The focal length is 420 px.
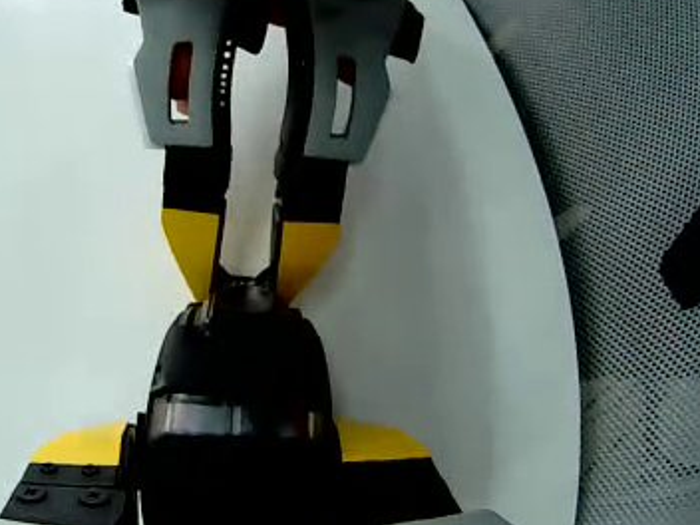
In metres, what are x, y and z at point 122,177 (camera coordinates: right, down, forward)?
(-0.109, -0.040, 0.180)

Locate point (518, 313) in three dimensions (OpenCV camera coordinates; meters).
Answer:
(0.090, 0.028, 0.210)

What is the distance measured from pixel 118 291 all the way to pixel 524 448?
0.207 meters

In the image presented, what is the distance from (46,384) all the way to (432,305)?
176 mm

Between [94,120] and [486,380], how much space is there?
0.794 ft

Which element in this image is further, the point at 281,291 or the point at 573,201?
the point at 573,201

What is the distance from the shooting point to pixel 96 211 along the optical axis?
6.70 inches

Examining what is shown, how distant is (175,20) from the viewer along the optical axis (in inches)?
4.18

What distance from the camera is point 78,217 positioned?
0.547ft

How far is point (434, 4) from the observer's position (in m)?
0.299

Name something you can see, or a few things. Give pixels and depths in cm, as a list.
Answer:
- blade hook (243, 297): 10.7 cm

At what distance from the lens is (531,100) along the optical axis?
0.289 m

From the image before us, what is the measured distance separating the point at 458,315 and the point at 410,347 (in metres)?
0.030

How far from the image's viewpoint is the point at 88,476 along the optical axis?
0.067 m

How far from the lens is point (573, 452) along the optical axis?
191 mm

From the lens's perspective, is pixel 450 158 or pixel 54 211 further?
pixel 450 158

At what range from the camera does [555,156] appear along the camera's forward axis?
27.3 centimetres

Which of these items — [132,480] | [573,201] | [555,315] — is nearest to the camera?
[132,480]
